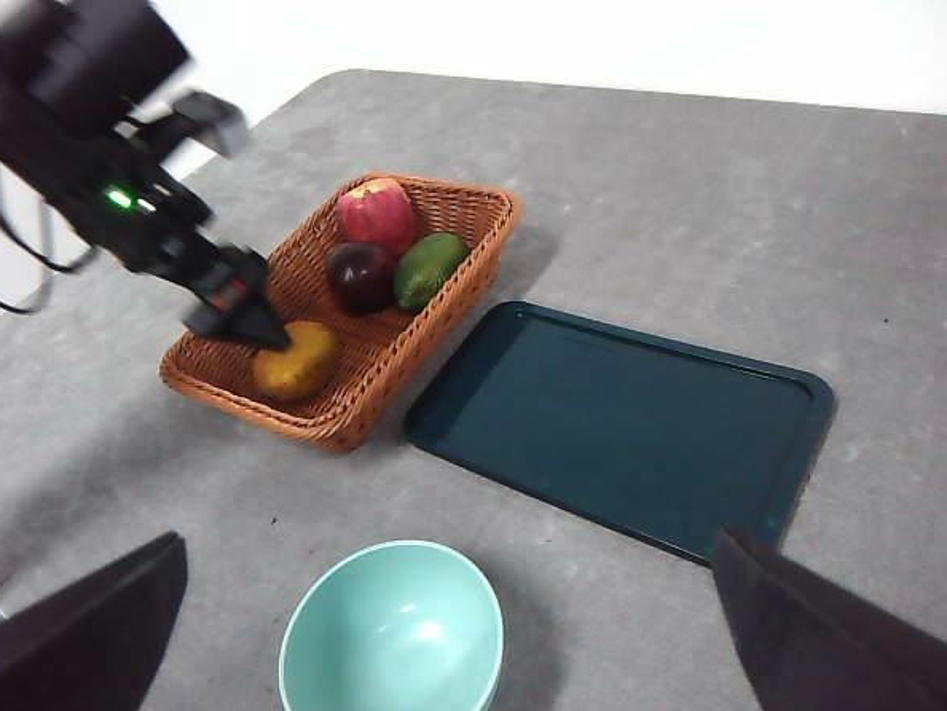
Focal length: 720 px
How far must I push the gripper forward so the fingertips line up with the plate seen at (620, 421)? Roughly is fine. 35 cm or so.
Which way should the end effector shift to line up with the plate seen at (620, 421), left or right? The plate seen at (620, 421)? right.
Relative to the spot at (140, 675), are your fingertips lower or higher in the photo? In the photo, the fingertips appear higher than the spot at (140, 675).
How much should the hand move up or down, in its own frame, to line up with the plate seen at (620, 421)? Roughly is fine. You'd move 14 cm down.
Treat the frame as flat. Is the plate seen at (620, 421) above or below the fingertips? The plate seen at (620, 421) appears above the fingertips in the frame.
